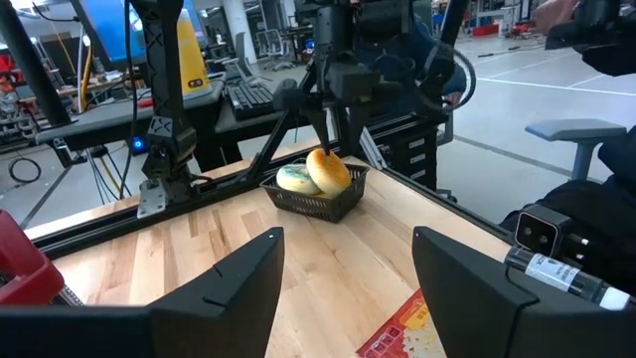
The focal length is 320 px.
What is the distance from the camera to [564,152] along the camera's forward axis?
2.377 metres

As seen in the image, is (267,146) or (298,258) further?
(267,146)

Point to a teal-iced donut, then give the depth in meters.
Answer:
(295,179), 0.499 meters

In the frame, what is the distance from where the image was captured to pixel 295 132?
910 mm

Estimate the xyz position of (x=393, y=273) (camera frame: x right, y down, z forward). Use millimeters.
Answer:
(85, 109, 381)

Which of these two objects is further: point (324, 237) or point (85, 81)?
point (85, 81)

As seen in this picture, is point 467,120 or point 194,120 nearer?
point 194,120

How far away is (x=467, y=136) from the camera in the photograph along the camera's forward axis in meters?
2.922

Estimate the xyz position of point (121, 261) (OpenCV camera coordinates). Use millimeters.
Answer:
(-311, 124, 499)

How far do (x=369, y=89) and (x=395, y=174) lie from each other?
22.6 centimetres

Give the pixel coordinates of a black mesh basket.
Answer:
(320, 205)

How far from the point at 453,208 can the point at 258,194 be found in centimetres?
35.0

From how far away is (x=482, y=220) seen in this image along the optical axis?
438 millimetres

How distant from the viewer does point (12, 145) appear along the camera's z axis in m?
4.390

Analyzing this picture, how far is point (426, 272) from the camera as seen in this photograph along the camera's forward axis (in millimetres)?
95

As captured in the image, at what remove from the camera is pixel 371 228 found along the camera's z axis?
1.539 ft

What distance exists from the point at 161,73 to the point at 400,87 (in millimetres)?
370

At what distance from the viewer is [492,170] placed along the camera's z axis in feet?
7.624

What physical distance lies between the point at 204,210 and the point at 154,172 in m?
0.109
